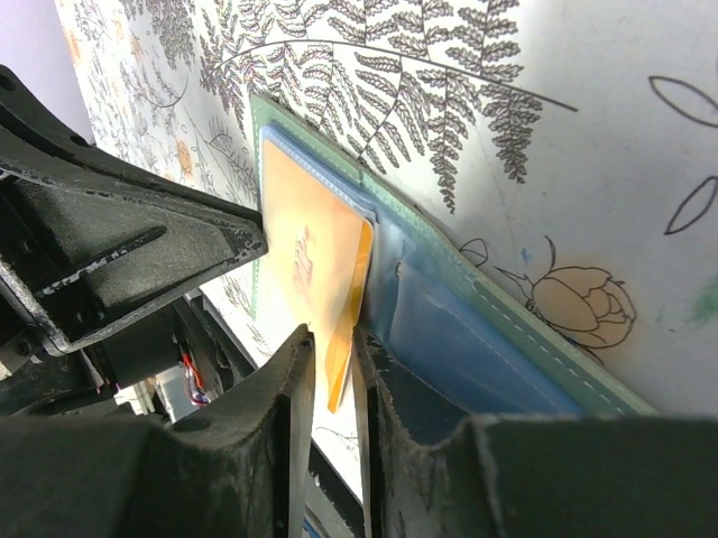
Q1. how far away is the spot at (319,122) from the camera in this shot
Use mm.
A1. I'd estimate 136 millimetres.

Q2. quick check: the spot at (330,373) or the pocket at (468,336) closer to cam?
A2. The pocket at (468,336) is closer to the camera.

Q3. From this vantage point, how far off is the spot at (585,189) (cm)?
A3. Its depth is about 8.0 centimetres.

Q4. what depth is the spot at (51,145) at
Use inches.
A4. I'd say 6.6 inches.

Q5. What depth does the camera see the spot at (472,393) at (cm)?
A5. That's 11.0 centimetres.

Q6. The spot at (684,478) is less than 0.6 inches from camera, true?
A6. no

